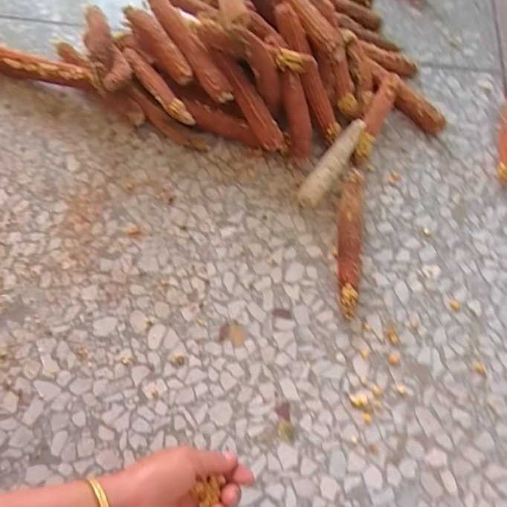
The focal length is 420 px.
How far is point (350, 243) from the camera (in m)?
0.521
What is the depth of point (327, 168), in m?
0.569
